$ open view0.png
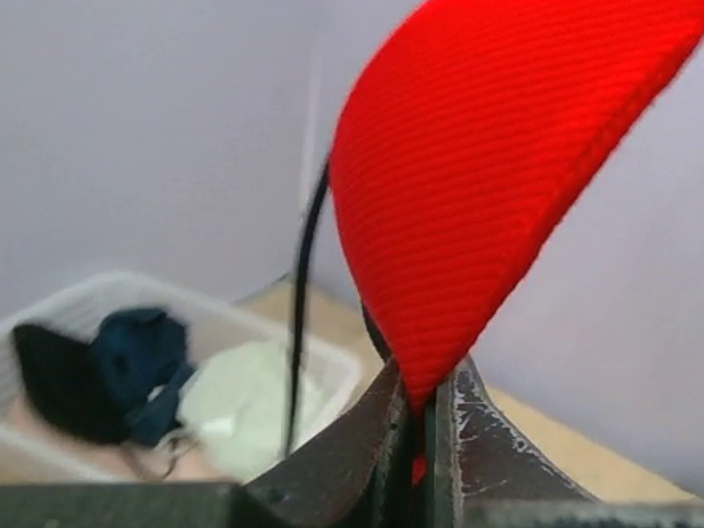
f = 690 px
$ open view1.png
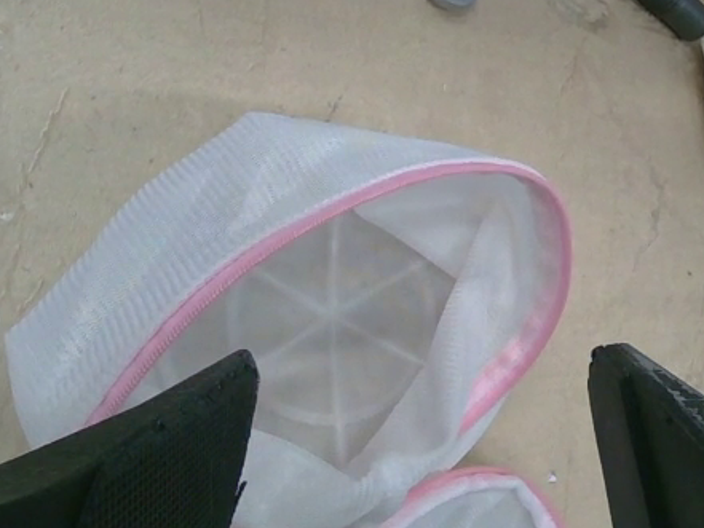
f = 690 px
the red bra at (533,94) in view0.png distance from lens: 10.4 cm
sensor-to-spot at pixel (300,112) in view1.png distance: 31.2 cm
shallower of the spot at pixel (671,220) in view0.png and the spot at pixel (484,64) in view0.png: the spot at pixel (484,64) in view0.png
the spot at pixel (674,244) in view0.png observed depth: 71.8 cm
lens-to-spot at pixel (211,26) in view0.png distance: 82.8 cm
